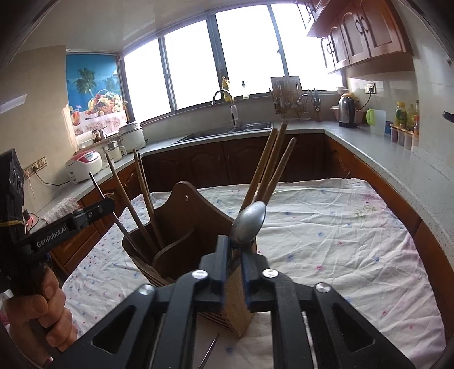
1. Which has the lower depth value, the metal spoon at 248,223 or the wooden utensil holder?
the metal spoon
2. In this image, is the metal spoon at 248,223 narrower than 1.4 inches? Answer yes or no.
yes
